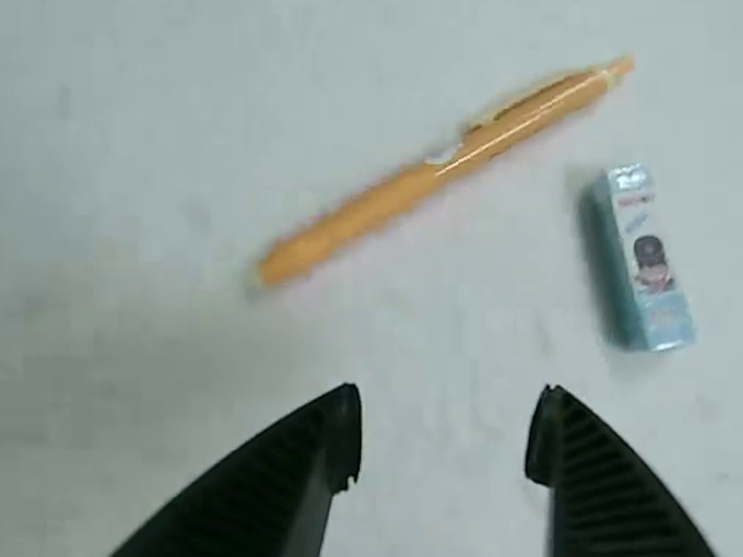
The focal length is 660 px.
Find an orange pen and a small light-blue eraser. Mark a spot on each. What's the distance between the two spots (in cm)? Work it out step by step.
Orange pen: at (394, 197), depth ≈ 22.4 cm
Small light-blue eraser: at (655, 316), depth ≈ 21.5 cm
Difference across the image ≈ 9.4 cm
Depth difference = 22.4 - 21.5 = 0.9 cm
Distance = √(difference across the image² + depth difference²) = √(9.4² + 0.9²) = 9.4 cm
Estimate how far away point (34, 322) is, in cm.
22.2
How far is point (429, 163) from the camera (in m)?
0.225
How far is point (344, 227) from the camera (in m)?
0.223
